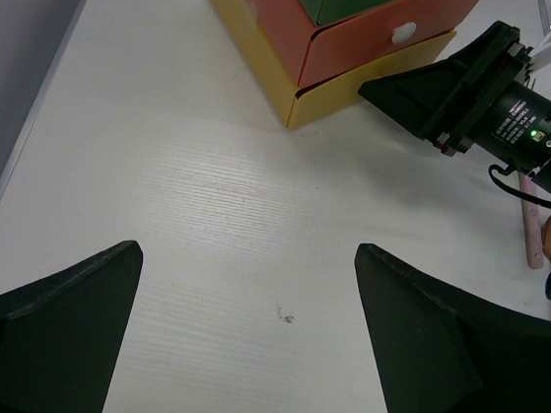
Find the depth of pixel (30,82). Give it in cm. 39.4
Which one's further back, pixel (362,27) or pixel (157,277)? pixel (157,277)
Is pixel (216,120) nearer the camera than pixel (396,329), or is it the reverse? pixel (396,329)
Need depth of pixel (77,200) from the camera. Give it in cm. 35.9
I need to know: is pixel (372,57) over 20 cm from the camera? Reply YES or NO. YES
